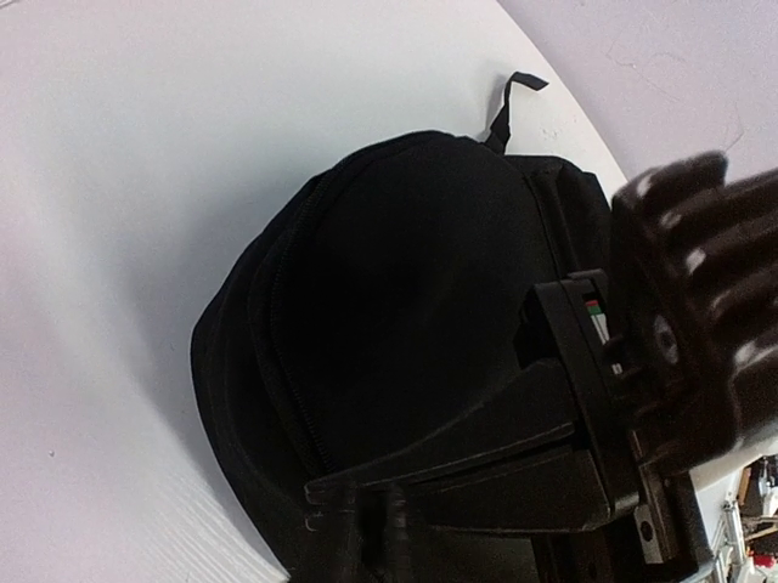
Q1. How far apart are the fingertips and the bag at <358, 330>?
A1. 8 cm.

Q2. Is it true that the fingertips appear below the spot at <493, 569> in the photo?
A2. No.

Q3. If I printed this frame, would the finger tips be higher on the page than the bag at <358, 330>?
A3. No.

